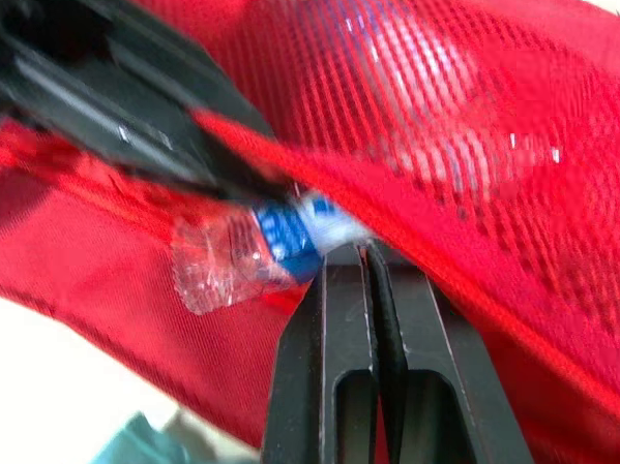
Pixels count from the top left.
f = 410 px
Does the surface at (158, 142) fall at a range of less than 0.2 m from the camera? Yes
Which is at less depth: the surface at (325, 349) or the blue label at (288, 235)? The surface at (325, 349)
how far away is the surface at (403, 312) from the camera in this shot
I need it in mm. Around 66 mm
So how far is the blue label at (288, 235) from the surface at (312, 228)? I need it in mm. Around 6 mm
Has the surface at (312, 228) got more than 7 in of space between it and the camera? No
